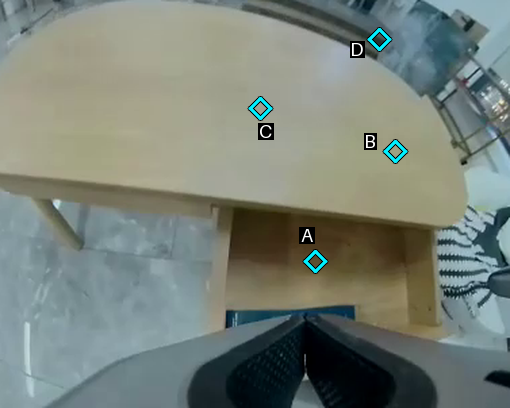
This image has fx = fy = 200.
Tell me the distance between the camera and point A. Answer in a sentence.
Point A sits about 11.0 inches away.

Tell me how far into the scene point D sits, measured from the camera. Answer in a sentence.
I'd say 65.9 inches.

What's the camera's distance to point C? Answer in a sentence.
It's about 9.3 inches away.

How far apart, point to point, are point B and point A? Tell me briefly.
Just about 8.2 inches.

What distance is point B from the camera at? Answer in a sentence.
It's about 10.2 inches away.

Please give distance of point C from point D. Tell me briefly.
Around 102.9 inches.

